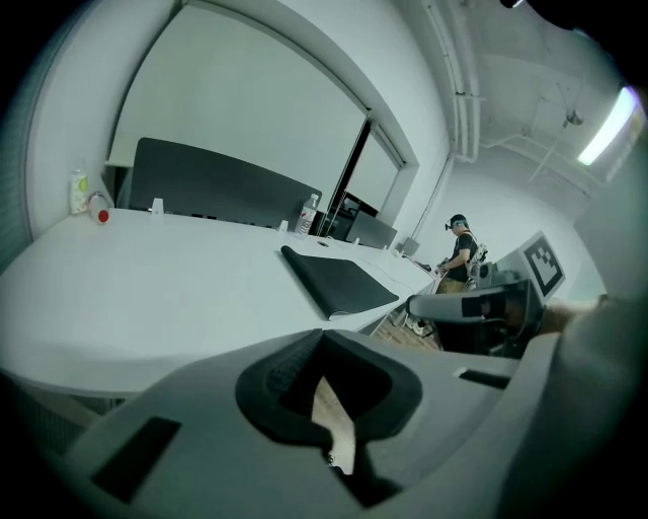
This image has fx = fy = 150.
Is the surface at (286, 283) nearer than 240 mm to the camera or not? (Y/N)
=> N
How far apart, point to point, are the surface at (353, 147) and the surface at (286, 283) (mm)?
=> 1081 mm
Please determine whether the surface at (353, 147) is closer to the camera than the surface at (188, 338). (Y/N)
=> N
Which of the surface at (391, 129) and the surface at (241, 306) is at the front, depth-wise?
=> The surface at (241, 306)
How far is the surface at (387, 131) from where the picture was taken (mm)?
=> 1038 mm
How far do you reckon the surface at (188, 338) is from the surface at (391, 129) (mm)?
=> 1634 mm
